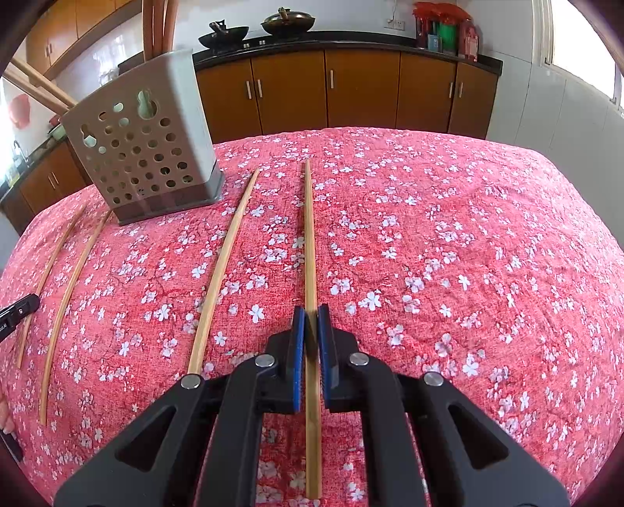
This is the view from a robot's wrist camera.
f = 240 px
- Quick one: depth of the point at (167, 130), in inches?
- Roughly 5.8 in from the viewpoint.
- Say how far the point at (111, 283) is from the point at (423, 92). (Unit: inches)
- Just about 62.4 in.
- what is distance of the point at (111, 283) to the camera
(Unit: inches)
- The camera is 5.9 in from the point at (111, 283).
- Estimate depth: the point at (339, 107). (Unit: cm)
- The point at (339, 107) sits about 117.3 cm away.
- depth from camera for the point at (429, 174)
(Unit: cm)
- It's roughly 22.5 cm from the lens.
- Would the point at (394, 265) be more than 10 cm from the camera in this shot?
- Yes.
